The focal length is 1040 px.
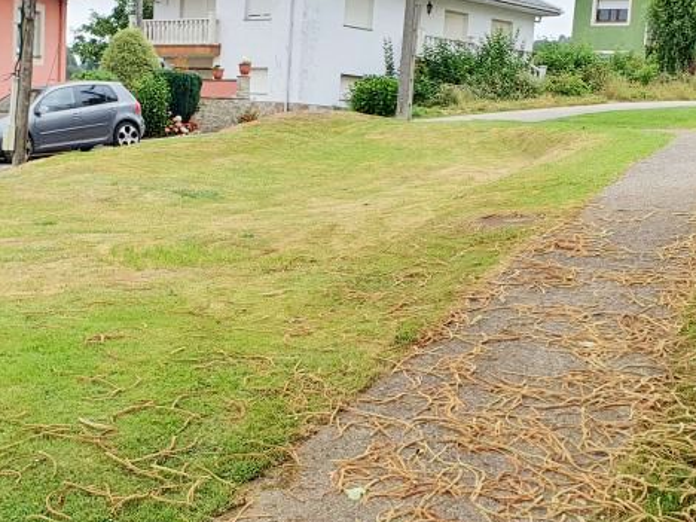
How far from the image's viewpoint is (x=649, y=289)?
594 centimetres

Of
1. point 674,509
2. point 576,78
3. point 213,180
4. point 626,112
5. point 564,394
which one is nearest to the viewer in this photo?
point 674,509

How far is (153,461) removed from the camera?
406cm

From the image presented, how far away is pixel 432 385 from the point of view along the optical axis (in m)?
4.81

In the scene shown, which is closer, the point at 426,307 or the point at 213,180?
the point at 426,307

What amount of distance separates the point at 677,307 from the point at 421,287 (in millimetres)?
1556

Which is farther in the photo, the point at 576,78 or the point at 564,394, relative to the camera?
the point at 576,78

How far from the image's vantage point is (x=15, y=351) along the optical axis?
5.34 m

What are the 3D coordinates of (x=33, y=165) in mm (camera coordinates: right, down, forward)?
(-4921, -1475, 16647)

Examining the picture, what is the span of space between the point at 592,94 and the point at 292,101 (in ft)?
31.2

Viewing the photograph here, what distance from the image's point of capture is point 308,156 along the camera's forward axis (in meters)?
16.7

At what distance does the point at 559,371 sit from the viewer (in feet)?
16.1

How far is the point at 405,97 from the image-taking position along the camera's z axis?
24.1 m

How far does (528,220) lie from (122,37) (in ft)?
77.6

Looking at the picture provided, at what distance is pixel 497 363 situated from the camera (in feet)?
16.5

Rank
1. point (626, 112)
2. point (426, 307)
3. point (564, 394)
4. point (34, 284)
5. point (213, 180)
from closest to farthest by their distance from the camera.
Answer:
point (564, 394) → point (426, 307) → point (34, 284) → point (213, 180) → point (626, 112)

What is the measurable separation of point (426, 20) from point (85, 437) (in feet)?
110

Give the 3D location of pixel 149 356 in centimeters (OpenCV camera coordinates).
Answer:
(-99, 48, 521)

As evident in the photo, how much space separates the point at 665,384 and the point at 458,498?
1.36 m

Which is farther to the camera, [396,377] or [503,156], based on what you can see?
[503,156]

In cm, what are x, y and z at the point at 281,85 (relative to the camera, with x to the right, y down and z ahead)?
(-204, -543, 3300)

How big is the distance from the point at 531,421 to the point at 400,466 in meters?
0.68

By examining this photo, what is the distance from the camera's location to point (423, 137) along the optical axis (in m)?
18.0
